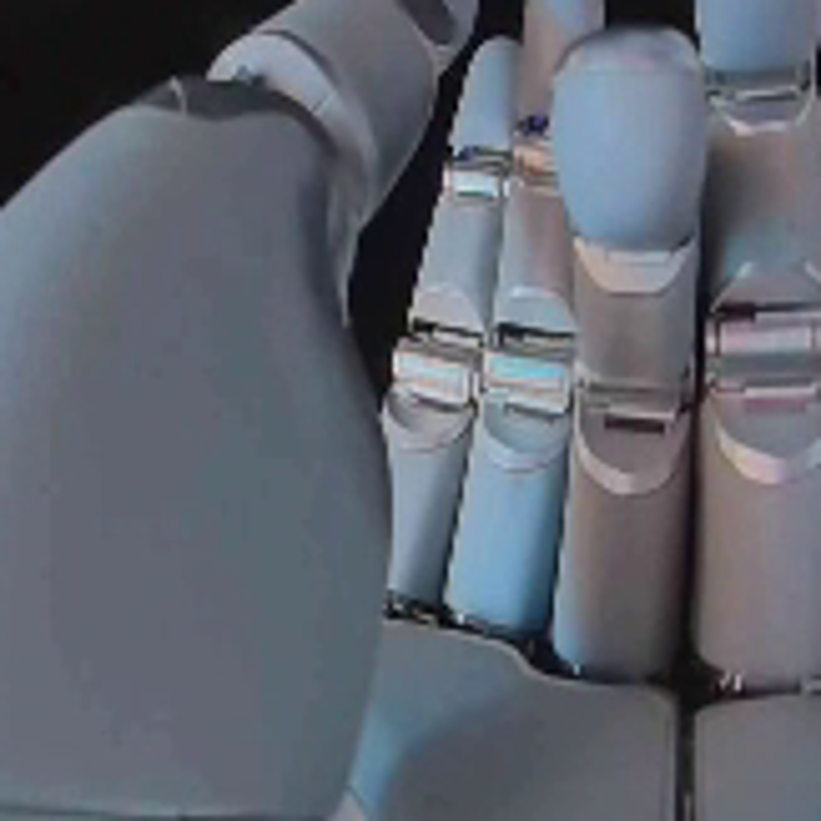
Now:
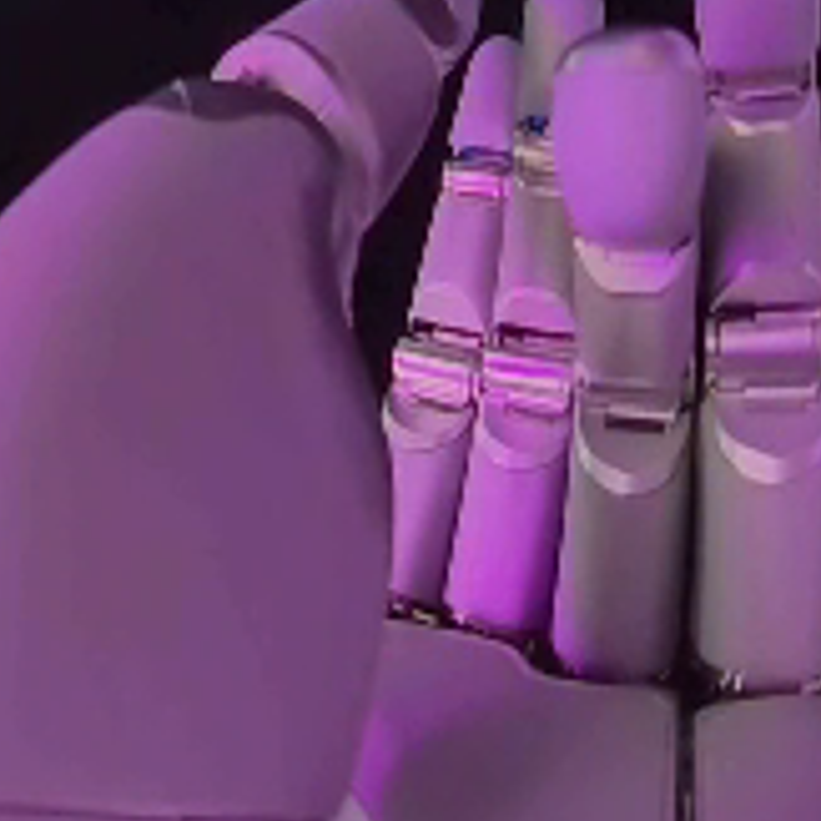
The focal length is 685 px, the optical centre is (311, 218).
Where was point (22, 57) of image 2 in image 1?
out of view
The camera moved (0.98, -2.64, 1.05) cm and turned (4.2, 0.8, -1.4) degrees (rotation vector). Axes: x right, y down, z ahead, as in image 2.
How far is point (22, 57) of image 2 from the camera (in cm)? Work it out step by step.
Same point in image 1: out of view, so can't triangulate
Estimated depth ≈ 74.0 cm
